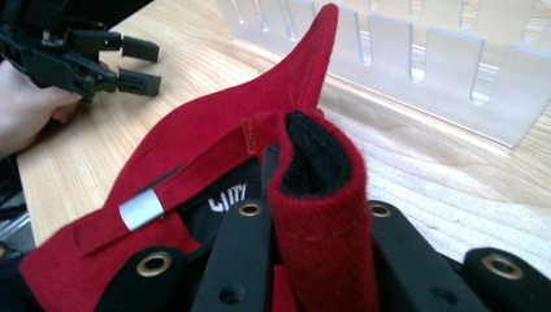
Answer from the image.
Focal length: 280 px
**Estimate depth: the rack at (442, 65). [inches] Reply in plain English.**
It's 6.5 in away.

**how far past the spot at pixel (534, 43) is the spot at pixel (121, 181), depth-wise
[inches] Reply in plain English.**
The spot at pixel (121, 181) is farther by 1.8 in.

**Between the rack at (442, 65) and the small silver tag at (140, 209), what's the distance (inches)? Reply in plain English.**
~8.3 in

**camera to the spot at pixel (121, 70) longer than camera to the small silver tag at (140, 209)? Reply YES or NO.**
YES.

